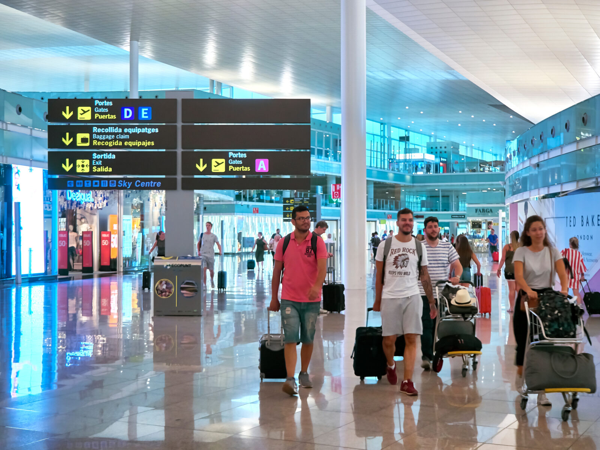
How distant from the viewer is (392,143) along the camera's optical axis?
219 feet

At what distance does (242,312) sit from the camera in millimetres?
12445

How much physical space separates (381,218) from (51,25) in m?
42.4

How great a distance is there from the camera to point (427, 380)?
6.66m

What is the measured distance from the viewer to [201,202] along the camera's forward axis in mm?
38125

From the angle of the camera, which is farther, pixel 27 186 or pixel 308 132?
pixel 27 186

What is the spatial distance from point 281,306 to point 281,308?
11 cm

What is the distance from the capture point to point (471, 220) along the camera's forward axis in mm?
48281

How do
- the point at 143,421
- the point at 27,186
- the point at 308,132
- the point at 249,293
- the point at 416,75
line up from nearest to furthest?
the point at 143,421 → the point at 308,132 → the point at 249,293 → the point at 27,186 → the point at 416,75

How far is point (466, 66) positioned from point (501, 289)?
10.9 m

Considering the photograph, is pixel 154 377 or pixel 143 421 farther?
pixel 154 377

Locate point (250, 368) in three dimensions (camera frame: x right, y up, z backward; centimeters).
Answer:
(-55, -158, -731)

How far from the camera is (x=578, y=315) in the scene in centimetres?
548

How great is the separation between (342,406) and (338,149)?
167 feet

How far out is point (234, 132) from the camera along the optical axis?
1238cm

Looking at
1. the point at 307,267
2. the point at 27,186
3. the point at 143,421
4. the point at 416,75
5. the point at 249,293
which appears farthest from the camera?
the point at 416,75

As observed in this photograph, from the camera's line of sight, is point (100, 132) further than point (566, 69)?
No

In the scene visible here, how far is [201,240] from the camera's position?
16.5 metres

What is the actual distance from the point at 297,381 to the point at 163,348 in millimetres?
2545

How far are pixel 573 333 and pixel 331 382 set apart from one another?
2332mm

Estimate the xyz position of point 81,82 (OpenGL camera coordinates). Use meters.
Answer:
(-13.20, 8.59, -40.00)

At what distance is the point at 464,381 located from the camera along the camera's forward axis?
261 inches

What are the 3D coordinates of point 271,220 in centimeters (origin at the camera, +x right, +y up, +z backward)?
(-230, 35, -5312)
